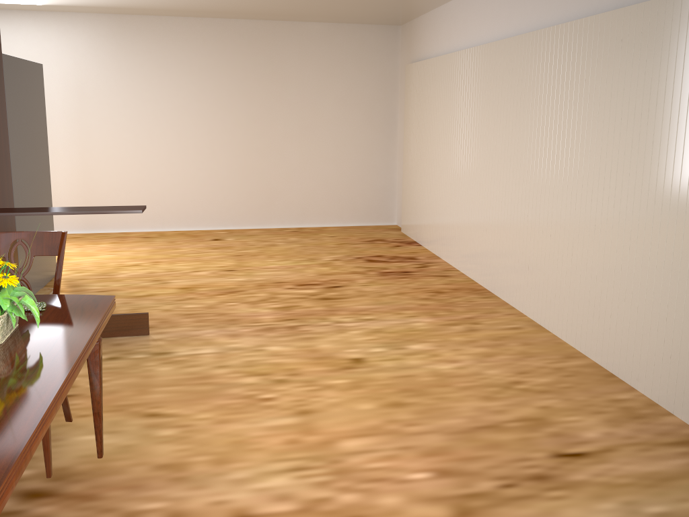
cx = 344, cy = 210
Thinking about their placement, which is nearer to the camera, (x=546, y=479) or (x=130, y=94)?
(x=546, y=479)

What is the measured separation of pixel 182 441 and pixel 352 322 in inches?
66.0

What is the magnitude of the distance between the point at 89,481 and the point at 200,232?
15.8 feet

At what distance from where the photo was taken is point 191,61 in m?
6.82

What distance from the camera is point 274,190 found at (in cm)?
724

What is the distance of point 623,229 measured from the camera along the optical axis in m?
3.14

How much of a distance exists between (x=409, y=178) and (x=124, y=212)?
12.7 feet

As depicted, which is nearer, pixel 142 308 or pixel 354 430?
pixel 354 430

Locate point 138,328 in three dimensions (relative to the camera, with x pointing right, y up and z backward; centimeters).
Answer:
(-128, -74, -371)

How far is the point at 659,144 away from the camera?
2.87 meters

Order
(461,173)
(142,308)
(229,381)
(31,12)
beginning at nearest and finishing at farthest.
(229,381) → (142,308) → (461,173) → (31,12)

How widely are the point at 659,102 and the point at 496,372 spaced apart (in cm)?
161

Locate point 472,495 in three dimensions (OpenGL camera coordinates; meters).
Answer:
(0.47, -1.05, -2.20)

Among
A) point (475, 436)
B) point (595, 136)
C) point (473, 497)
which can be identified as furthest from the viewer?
point (595, 136)

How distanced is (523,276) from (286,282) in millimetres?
1894

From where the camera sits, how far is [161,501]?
2.14 m

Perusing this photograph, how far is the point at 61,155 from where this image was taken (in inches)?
264

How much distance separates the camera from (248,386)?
306cm

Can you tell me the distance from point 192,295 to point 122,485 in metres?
2.37

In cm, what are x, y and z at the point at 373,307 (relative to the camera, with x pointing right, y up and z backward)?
(21, -70, -433)

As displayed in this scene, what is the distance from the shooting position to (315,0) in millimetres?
5669

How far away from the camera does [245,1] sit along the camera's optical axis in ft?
18.8

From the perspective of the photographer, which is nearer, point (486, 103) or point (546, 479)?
point (546, 479)
